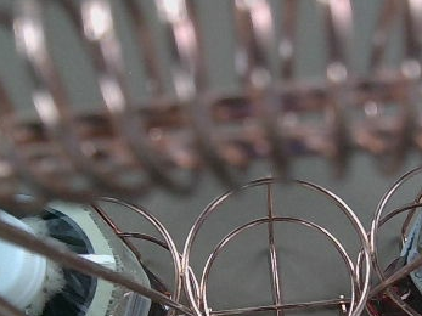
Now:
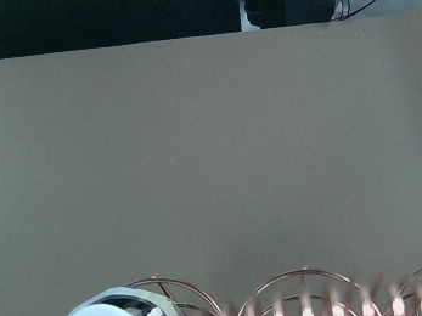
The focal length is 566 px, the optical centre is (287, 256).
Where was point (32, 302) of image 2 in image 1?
out of view
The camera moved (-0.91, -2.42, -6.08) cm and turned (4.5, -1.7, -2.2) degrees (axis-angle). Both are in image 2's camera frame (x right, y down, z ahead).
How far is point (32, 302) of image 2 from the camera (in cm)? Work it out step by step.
Match in image 1: out of view, so can't triangulate
Depth by eye ~ 43.1 cm
